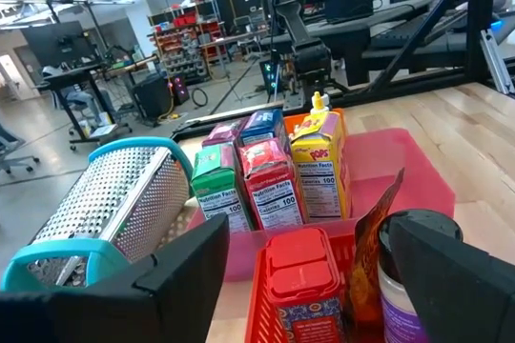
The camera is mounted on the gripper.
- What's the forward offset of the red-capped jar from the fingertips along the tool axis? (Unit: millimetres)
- 66mm
